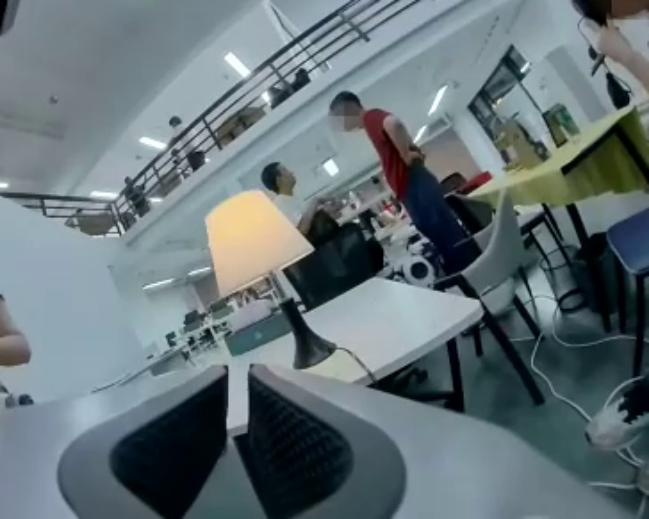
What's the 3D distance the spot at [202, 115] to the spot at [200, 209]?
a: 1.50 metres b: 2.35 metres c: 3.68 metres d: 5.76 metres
a
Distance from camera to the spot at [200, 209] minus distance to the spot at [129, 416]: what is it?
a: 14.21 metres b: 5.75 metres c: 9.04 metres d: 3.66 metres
d
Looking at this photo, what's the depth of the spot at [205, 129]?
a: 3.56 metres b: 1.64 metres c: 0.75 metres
a
